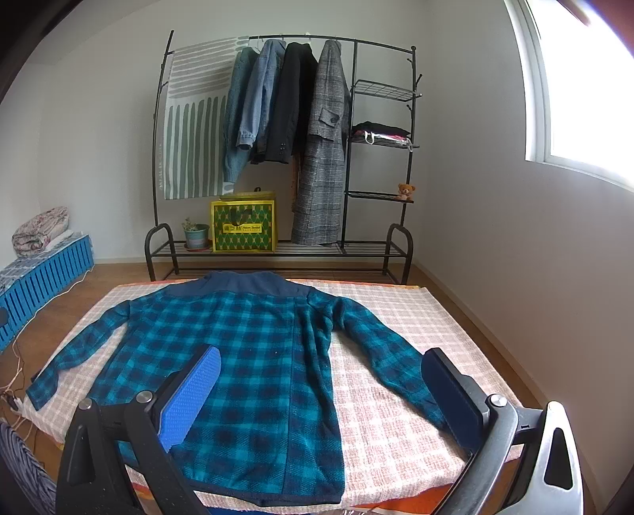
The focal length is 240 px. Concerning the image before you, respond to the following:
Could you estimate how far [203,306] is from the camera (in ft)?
1.939

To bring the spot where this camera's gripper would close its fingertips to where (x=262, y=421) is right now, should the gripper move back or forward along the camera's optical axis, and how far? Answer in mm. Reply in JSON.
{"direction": "forward", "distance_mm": 185}

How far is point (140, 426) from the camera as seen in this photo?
4.7 cm

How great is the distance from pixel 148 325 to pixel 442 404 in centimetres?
62.9

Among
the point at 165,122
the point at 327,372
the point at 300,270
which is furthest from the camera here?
the point at 300,270

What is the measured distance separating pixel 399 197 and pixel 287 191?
0.654 metres

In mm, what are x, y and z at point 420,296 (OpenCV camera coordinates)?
(341, 72, 780)

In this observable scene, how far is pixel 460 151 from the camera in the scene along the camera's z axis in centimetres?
121.7

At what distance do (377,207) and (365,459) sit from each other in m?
1.581

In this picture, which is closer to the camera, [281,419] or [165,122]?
[281,419]

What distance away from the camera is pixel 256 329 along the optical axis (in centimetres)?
53.0

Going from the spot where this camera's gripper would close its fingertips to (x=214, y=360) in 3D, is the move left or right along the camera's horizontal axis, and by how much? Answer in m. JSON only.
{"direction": "left", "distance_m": 0.049}

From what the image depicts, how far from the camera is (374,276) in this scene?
1573 mm

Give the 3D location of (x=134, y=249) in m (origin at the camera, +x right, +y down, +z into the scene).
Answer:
(-1.552, -0.211, 1.597)

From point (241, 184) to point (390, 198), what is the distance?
837mm

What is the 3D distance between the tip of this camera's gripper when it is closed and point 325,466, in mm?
263

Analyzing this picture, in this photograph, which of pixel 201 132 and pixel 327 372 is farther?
pixel 201 132

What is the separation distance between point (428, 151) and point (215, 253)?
163.0 centimetres

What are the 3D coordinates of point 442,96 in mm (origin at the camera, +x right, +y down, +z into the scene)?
(875, -1280, 1236)

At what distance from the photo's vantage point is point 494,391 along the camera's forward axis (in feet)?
1.201

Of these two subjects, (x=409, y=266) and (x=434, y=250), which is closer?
(x=409, y=266)

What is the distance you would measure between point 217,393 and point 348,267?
135.1 cm

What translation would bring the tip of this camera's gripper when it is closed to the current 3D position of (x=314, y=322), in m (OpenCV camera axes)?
(-0.015, 0.070, 0.410)

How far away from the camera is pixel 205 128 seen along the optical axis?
0.988 meters

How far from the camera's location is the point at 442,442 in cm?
29.7

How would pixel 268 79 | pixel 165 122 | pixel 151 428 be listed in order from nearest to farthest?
pixel 151 428
pixel 268 79
pixel 165 122

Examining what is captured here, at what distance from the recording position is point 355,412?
36.8cm
